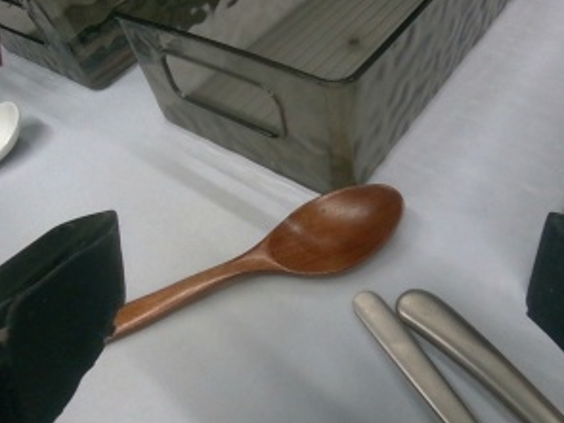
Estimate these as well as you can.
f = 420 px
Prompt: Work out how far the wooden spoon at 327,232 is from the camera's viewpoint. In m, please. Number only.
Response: 0.191

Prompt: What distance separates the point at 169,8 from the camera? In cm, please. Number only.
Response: 25.3

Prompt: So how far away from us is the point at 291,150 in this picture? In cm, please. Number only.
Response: 20.9

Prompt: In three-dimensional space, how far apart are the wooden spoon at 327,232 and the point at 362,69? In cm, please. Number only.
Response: 7.2

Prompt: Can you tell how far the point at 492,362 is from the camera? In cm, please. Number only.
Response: 15.6

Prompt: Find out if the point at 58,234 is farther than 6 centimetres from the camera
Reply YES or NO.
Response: YES

